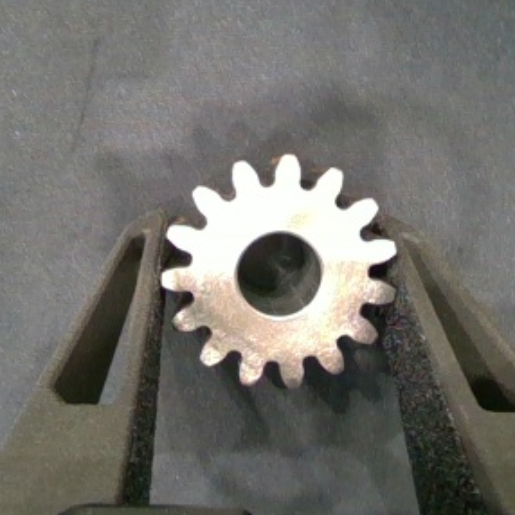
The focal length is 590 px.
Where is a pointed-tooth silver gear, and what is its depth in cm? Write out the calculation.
Pixel: (294, 211)
Opposite edges: (275, 360), (283, 157)
Apparent span = √((283 − 275)² + (360 − 157)²) = 203 px
Physical span ≈ 3.6 cm
Depth = focal length × physical span / apparent span = 590 × 3.6 / 203 = 10.5 cm
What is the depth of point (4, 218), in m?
0.128
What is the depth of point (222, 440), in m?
0.137
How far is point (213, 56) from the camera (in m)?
0.125
